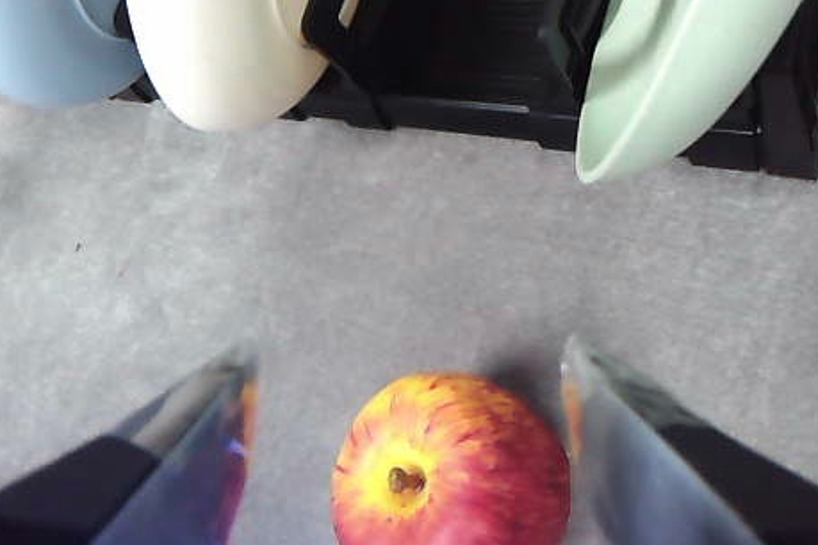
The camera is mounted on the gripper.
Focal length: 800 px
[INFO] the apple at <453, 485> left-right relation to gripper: right
